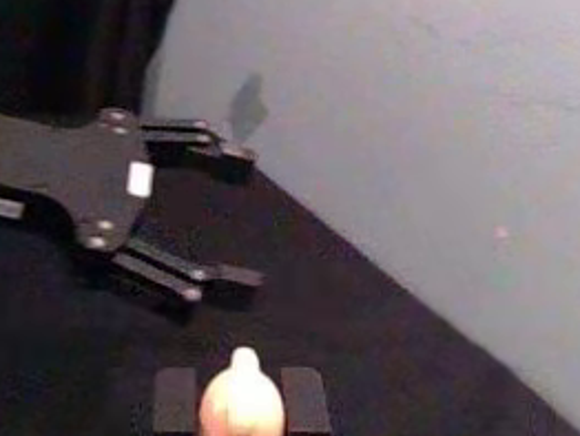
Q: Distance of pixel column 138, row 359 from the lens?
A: 49.0 cm
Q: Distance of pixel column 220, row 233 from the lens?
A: 66.9 cm
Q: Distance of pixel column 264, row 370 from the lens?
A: 51.0 cm
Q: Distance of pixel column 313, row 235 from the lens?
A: 70.0 cm
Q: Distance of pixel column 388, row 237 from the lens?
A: 67.4 cm
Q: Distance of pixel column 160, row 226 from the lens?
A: 66.0 cm
